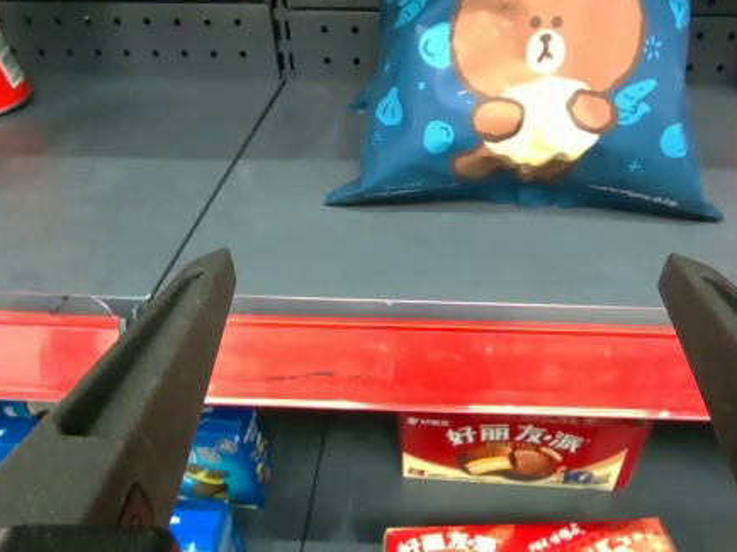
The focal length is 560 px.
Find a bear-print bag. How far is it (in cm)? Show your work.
Position in the image: (525, 101)
Endpoints: (366, 87), (687, 100)
Size in the image = sqrt((687 - 366)^2 + (100 - 87)^2) = 321 px
Real size: about 16.4 cm
Depth = focal length * real size / size in the image = 560 * 16.4 / 321 = 28.6 cm
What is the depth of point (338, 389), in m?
0.25
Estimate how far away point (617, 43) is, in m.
0.28
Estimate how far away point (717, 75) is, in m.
0.48
